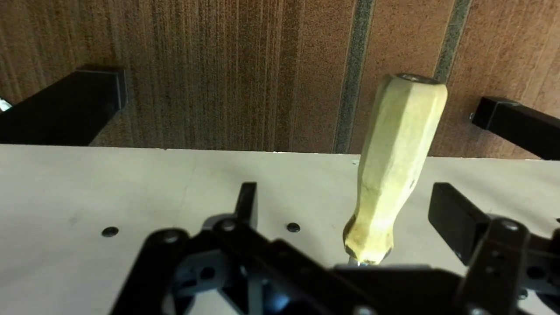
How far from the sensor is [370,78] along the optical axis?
1.068m

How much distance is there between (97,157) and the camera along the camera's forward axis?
0.395 m

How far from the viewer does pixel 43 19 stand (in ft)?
2.753

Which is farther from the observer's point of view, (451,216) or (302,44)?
(302,44)

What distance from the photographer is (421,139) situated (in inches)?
6.74

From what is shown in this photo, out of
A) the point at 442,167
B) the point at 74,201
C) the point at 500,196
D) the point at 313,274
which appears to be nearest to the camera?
the point at 313,274

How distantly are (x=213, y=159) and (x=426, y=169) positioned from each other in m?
0.314

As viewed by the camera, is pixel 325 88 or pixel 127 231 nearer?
pixel 127 231

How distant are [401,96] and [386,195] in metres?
0.059

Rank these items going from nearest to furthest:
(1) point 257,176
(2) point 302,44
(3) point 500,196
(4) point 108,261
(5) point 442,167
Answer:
(4) point 108,261
(1) point 257,176
(3) point 500,196
(5) point 442,167
(2) point 302,44

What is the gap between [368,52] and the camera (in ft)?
3.362

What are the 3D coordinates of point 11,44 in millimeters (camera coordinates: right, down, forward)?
(-718, -302, 852)

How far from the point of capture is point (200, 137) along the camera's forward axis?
1062 millimetres

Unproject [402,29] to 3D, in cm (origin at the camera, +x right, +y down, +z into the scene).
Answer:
(37.7, -40.7, 101.1)

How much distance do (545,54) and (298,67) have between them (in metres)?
0.903

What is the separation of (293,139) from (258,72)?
26.4 centimetres

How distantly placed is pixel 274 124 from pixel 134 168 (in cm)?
72.7

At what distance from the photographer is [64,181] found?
1.116 feet

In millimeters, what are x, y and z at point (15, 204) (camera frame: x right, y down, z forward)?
(-248, 43, 298)

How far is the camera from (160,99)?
0.981 metres

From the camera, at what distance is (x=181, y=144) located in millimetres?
1062

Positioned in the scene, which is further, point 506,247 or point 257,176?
point 257,176

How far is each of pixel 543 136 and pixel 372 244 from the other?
1045mm
